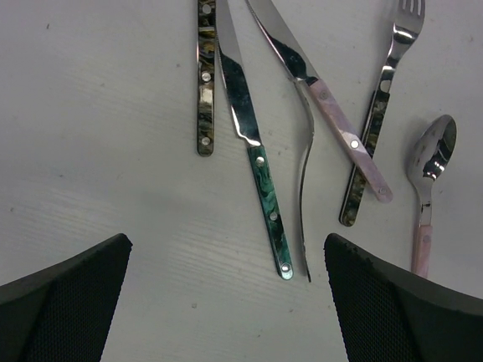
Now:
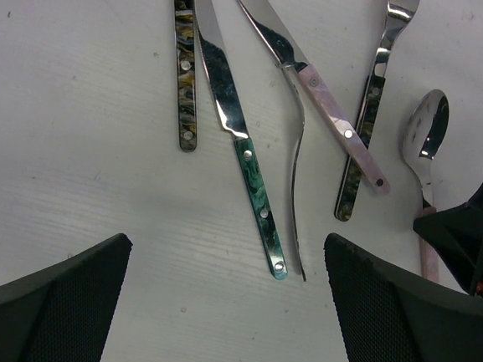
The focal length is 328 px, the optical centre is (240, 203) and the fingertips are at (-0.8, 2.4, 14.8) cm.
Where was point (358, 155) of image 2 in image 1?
[363, 164]
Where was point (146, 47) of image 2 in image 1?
[170, 59]
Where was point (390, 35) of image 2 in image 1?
[395, 54]
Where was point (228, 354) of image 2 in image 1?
[234, 350]
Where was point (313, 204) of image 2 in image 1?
[319, 209]
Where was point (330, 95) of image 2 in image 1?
[338, 108]
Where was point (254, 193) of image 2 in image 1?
[264, 197]
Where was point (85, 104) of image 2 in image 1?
[111, 110]
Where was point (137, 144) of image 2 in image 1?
[158, 147]
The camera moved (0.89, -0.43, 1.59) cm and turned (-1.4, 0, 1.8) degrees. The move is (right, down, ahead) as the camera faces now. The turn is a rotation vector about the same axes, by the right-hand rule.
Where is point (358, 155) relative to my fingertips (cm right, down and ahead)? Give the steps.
In image 1: (363, 164)
Lens distortion: small
Corrected for the turn = (363, 164) rotated by (1.4, 0, -1.8) degrees = (362, 152)
Shift in x = 362 - 358 = 4 px, too small to triangulate
Depth ≈ 24.7 cm
Right of the camera = (x - centre x) · depth / focal length = (358 - 240) · 24.7 / 328 = 8.9 cm
Down from the camera = (y - centre y) · depth / focal length = (155 - 203) · 24.7 / 328 = -3.6 cm
From the fingertips = (right, down, depth) - fingertips = (8.9, -3.6, 24.7) - (-0.8, 2.4, 14.8) = (9.7, -6.0, 9.9) cm
Between the fingers? no
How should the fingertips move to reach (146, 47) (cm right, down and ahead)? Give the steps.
In image 1: (170, 59)
Lens distortion: small
Corrected for the turn = (170, 59) rotated by (1.4, 0, -1.8) degrees = (165, 52)
Shift in x = 165 - 146 = 19 px
Pixels from centre = 165 - 240 = -75 px
Depth = (focal length · move right - pixels from centre · move ahead) / shift = (328 · 0.89 - (-75) · 1.59) / 19 = (291.92 - (-119.25)) / 19 = 411.17 / 19 = 21.6 cm
Right of the camera ≈ -6.3 cm
Down from the camera ≈ -10.4 cm
From the fingertips = (right, down, depth) - fingertips = (-6.3, -10.4, 21.6) - (-0.8, 2.4, 14.8) = (-5.5, -12.8, 6.8) cm
Between the fingers? no
